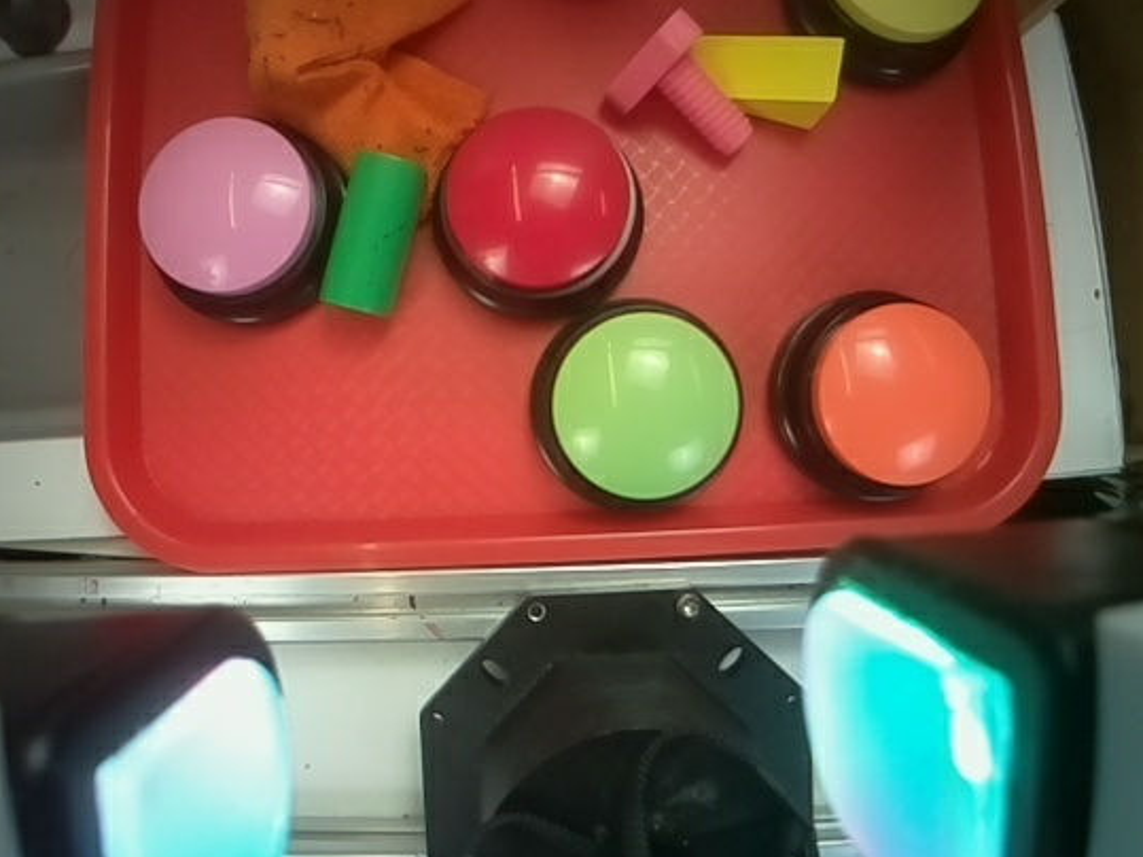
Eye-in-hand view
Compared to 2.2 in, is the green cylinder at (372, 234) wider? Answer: No.
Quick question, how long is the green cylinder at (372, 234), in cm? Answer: It's 5.9 cm long.
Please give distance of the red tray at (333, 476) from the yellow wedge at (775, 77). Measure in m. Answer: It comes to 0.246 m.
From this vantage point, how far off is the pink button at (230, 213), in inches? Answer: Roughly 10.3 in from the viewpoint.
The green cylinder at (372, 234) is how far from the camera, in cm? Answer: 26.1 cm or so.
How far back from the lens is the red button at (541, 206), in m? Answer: About 0.262 m.
